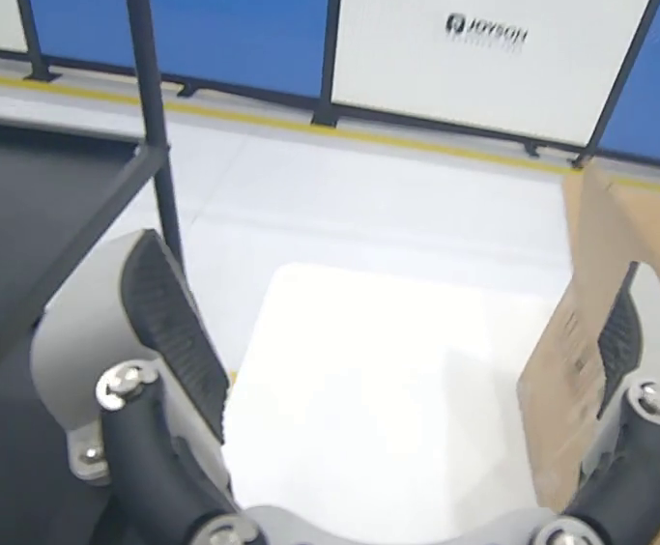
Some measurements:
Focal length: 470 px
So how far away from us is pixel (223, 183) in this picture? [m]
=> About 1.963 m.
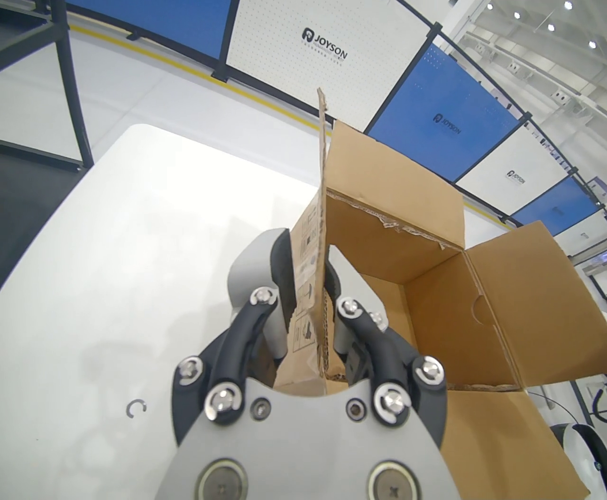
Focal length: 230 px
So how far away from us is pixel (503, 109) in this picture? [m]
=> About 2.159 m.
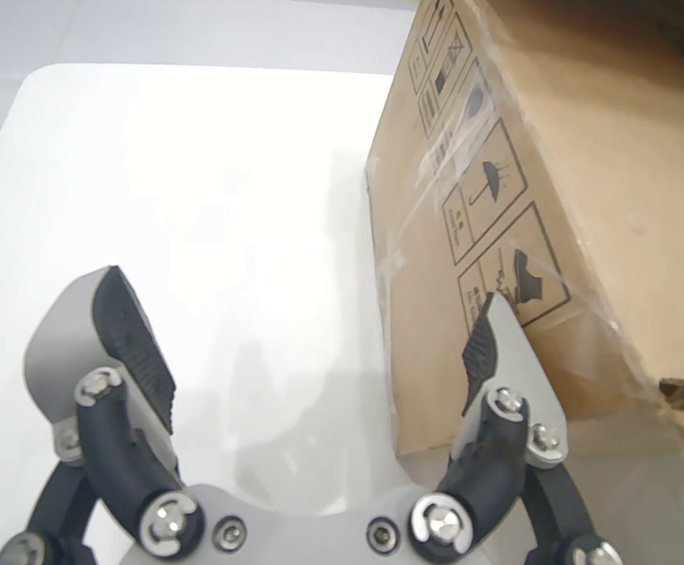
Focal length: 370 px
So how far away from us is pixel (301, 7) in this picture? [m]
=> About 1.717 m.
